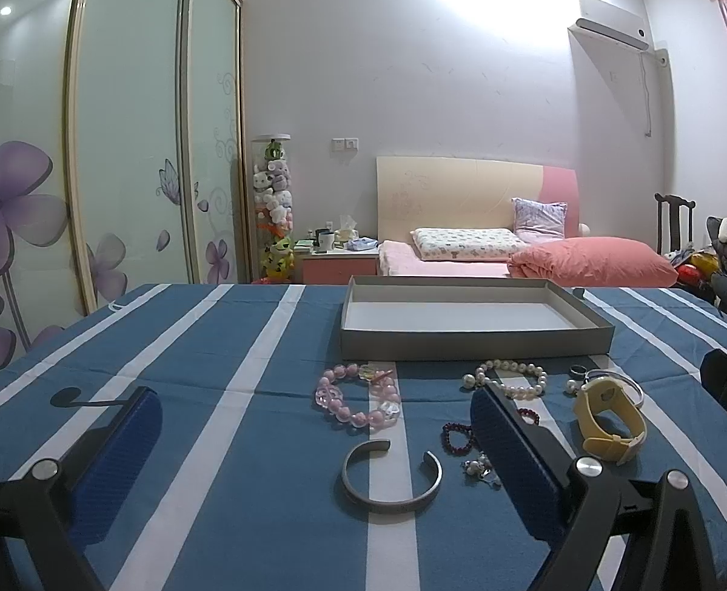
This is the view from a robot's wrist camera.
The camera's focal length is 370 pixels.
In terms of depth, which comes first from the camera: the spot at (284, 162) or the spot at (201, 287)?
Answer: spot at (201, 287)
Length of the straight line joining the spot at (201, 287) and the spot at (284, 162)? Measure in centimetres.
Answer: 170.7
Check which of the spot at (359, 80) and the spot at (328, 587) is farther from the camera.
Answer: spot at (359, 80)
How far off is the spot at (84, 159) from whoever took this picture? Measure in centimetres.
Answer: 79.1
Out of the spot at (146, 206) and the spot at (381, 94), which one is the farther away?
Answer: spot at (381, 94)
